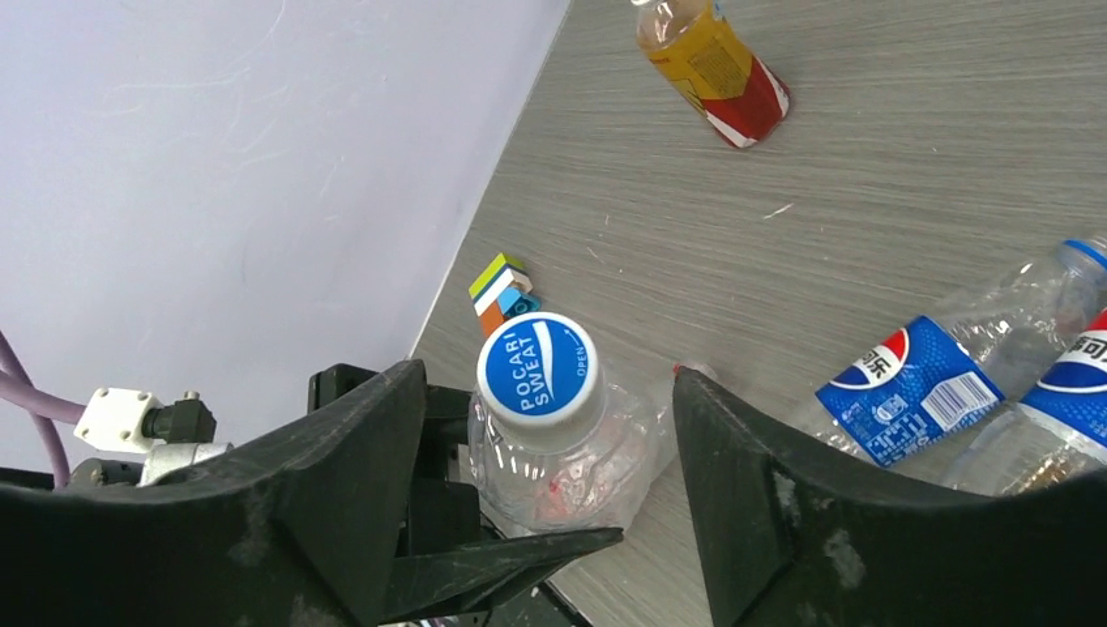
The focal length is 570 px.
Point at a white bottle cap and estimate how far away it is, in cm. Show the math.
Location: (539, 385)
Opposite edges: (478, 382), (599, 382)
Size in the image = 599 - 478 = 121 px
Real size ≈ 2.8 cm
Depth = focal length × real size / size in the image = 570 × 2.8 / 121 = 13.2 cm
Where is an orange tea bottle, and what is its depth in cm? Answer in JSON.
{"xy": [697, 52], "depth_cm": 41.0}
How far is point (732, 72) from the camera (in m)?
0.429
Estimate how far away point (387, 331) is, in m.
0.832
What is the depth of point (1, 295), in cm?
56.0
